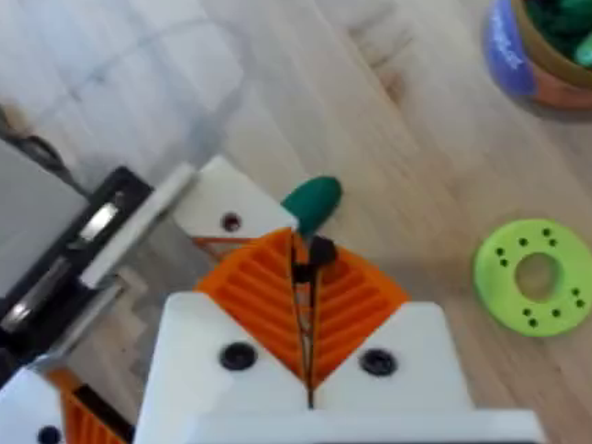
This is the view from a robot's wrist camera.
**how much farther is pixel 334,33 compared to the small black screw at 313,253
Report lengths in centimeters.**
23.6 centimetres

**What's the depth of the bucket at 566,65 in this frame? Report lengths in centimeters.**
31.0 centimetres

**So how far away from us is pixel 485,131 in this picture? Report lengths in centimeters.**
40.6 centimetres

**Taking depth into account, what's the distance between the small black screw at 313,253 and the bucket at 566,65? Report lengths in centimeters.**
23.2 centimetres

**How much distance separates the camera from pixel 158,40? Report lengths in centimeters.**
42.7 centimetres

